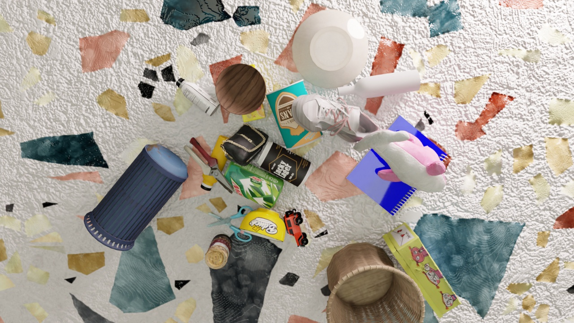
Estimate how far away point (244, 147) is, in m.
0.99
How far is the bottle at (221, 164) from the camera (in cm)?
105.2
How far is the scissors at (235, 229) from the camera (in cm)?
109.6
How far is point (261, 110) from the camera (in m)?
1.00
